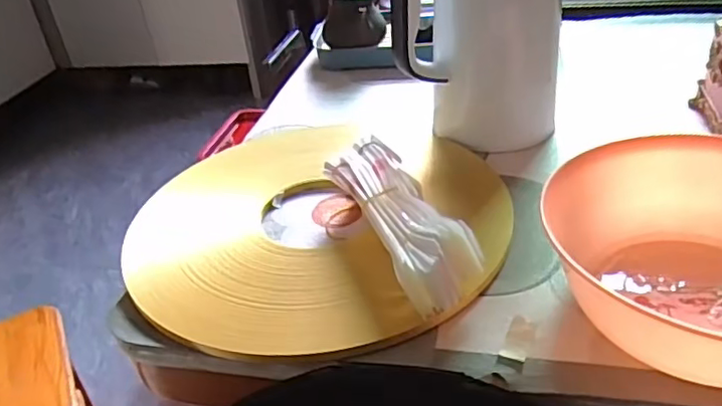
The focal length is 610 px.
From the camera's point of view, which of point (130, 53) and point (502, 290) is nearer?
point (502, 290)

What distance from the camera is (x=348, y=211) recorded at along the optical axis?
2.116ft

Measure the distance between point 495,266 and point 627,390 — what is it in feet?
0.50

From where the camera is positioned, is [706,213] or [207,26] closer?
[706,213]

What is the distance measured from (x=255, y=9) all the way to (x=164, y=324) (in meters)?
1.92

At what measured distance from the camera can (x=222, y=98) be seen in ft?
7.80

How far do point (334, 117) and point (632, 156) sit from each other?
15.60 inches

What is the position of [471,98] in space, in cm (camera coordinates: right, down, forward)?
(12.7, -12.0, 70.7)

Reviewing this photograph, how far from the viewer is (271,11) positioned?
2.29 m

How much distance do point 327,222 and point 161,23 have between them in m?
1.91

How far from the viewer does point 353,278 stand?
1.740 feet

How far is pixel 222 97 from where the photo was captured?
2383 millimetres

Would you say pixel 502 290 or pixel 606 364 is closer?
pixel 606 364

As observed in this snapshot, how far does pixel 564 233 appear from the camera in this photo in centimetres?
50.6

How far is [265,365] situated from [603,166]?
340mm

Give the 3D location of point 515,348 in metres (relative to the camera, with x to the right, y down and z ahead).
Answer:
(0.118, 0.111, 0.468)

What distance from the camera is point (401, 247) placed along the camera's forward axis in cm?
47.9

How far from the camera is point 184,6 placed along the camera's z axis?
2229 mm

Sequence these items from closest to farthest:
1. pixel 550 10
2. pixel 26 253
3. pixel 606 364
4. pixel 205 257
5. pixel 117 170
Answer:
pixel 606 364
pixel 205 257
pixel 550 10
pixel 26 253
pixel 117 170

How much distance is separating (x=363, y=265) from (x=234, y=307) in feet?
0.38

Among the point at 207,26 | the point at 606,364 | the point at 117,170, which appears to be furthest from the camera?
the point at 207,26

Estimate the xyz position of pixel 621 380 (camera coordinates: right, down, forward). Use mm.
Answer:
(186, 127, 439)

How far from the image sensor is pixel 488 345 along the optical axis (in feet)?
1.55
